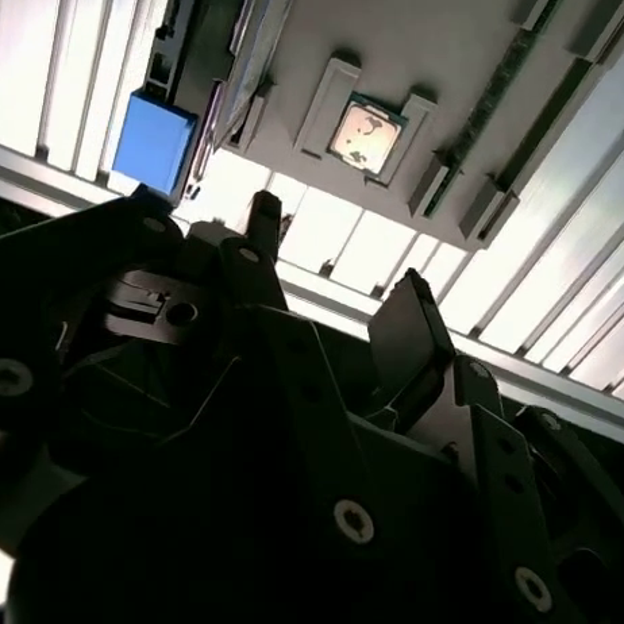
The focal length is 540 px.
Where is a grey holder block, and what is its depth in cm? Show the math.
Location: (341, 76)
Endpoints: (308, 152), (347, 62)
Span in pixels = sqrt((347 - 308)**2 + (152 - 62)**2) = 98 px
Real span ~ 5.3 cm
Distance from the camera = focal length * real span / span in pixels = 540 * 5.3 / 98 = 29.2 cm
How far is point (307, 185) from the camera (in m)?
0.331
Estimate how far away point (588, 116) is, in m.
0.305
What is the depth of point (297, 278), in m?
0.376
